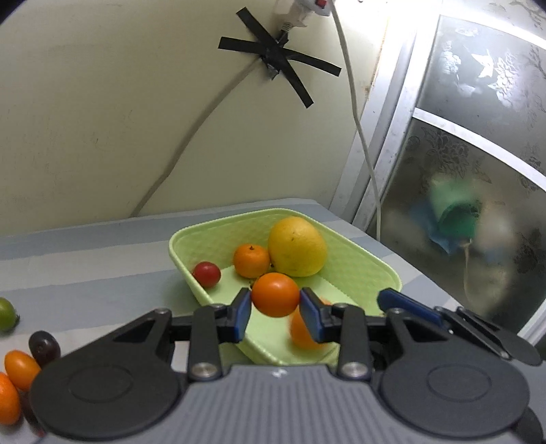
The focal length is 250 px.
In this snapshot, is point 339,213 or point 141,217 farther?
point 339,213

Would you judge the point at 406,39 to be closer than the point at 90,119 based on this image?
No

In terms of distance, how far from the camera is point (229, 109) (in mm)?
322

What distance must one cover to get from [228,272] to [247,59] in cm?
28.3

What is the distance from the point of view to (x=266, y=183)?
43.6 centimetres

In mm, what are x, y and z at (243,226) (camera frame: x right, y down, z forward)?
(-38, -8, 265)

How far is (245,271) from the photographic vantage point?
246 mm

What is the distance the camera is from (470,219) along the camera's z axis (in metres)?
0.380

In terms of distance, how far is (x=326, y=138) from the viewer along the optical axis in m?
0.455

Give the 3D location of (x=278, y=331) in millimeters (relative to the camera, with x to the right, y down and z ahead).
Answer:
(-1, 83, 207)

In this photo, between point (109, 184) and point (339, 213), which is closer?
point (109, 184)

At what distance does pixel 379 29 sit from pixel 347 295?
50.6 cm

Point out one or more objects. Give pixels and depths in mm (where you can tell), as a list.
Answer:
- mandarin [251, 260]: 243 mm
- small orange tomato [275, 294]: 146 mm
- red cherry tomato [205, 273]: 219 mm
- blurred orange fruit [302, 333]
- frosted glass door [478, 171]
- big yellow citrus [296, 247]: 237 mm

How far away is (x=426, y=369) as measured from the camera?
0.173 feet

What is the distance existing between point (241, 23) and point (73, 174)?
29.4cm

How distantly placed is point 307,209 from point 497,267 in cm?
39.0

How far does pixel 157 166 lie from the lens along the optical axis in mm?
309

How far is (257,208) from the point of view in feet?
1.381
